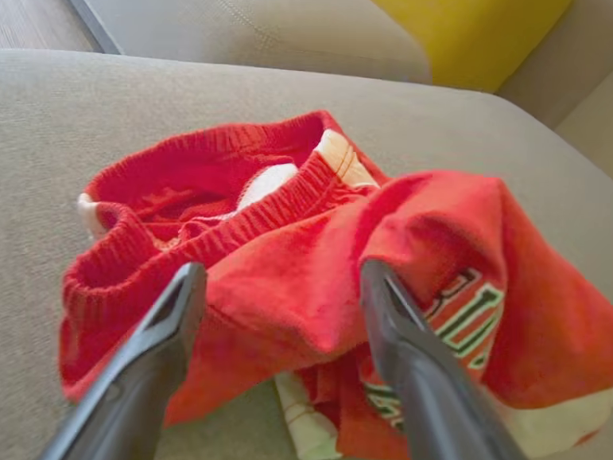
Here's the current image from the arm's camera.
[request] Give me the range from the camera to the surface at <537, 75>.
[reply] 94.4 centimetres.
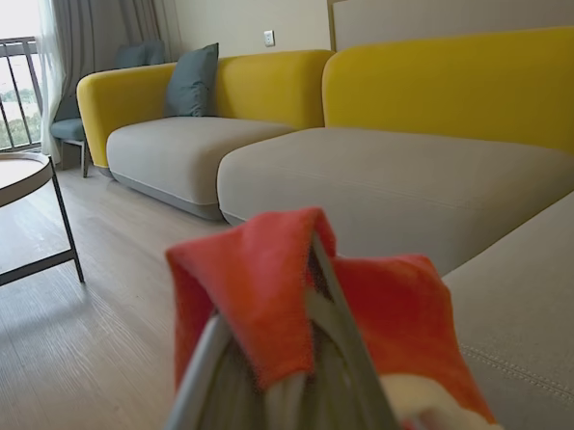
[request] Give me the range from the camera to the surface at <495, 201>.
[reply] 100.2 centimetres.
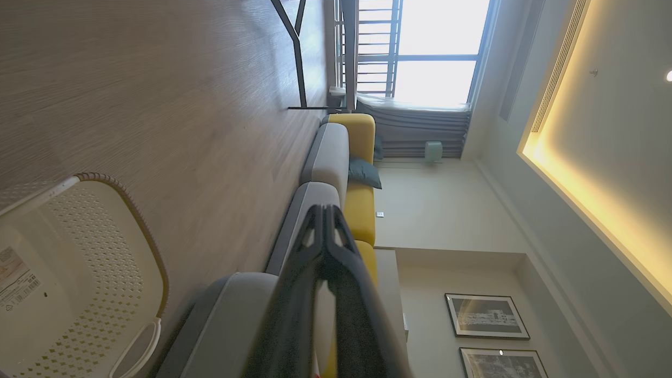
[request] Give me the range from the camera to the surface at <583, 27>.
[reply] 203.4 centimetres.
